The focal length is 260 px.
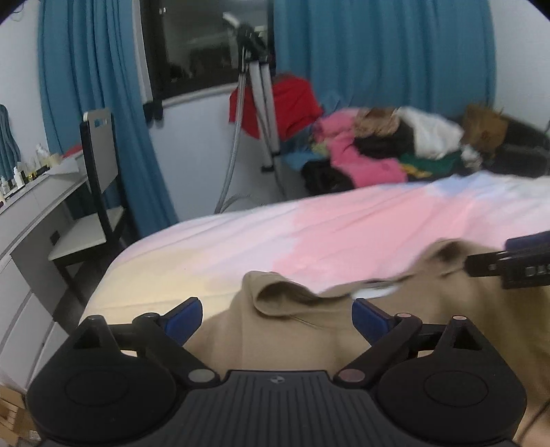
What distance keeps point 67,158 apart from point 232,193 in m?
0.93

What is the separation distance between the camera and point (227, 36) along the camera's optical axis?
3.647 ft

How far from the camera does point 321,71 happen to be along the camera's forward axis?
1076mm

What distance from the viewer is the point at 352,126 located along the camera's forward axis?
1040 millimetres

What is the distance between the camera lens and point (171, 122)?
3.960 ft

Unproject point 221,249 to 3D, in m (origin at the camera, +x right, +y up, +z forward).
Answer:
(-0.060, -0.012, 0.277)

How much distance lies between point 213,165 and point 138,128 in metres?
0.47

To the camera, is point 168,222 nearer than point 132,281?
No

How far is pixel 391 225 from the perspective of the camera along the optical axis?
285mm

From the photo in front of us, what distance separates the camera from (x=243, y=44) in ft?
1.97

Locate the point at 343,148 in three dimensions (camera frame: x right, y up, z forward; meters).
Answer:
(0.280, 0.376, 1.010)

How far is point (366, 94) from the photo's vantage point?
118.2 centimetres

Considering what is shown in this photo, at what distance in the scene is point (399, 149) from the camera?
90.4 cm

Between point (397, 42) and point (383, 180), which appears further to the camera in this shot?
point (397, 42)

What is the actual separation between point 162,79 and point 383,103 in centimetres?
129.2

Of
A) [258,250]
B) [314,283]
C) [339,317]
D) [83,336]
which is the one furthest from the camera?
[258,250]

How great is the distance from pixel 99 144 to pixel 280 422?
1.18 metres

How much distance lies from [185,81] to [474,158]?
5.222 feet

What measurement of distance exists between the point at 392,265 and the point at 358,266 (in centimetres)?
3.7

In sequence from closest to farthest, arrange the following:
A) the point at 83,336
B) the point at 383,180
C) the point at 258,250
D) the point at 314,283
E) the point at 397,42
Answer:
the point at 83,336 → the point at 314,283 → the point at 258,250 → the point at 383,180 → the point at 397,42

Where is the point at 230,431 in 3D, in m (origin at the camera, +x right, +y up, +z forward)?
(-0.010, -0.040, 0.041)

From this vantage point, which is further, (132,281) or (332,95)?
(332,95)

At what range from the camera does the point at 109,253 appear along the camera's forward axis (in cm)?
92.7
